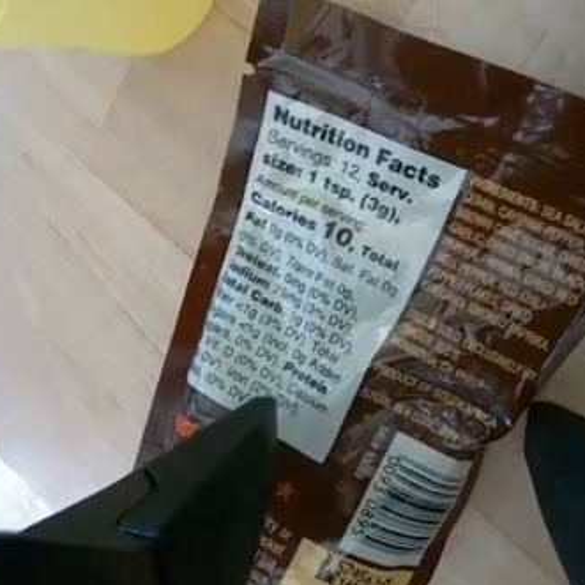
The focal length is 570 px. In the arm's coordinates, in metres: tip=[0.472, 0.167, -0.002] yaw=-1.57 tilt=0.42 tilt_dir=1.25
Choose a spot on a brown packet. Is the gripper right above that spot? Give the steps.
Brown packet: at (446, 202)
Going straight down, the gripper lands at: (401, 423)
Error right in the image ≈ 0.009 m
Error up in the image ≈ 0.042 m
Image right, in the arm's axes = (cos(yaw), sin(yaw)) = (cos(-1.57), sin(-1.57)) = (0.001, -1.000)
Image up, in the arm's axes = (-sin(yaw), cos(yaw)) = (1.000, 0.001)
Move = error right * image right + error up * image up = 0.009 * (0.001, -1.000) + 0.042 * (1.000, 0.001) = (0.042, -0.009) m
Goal = tip + move = (0.472, 0.167) + (0.042, -0.009) = (0.514, 0.158) m
Distance to move = sqrt(0.042^2 + (-0.009)^2) = 0.043 m
Lined up (within 0.02 m)? 0.043 >= 0.02, so no
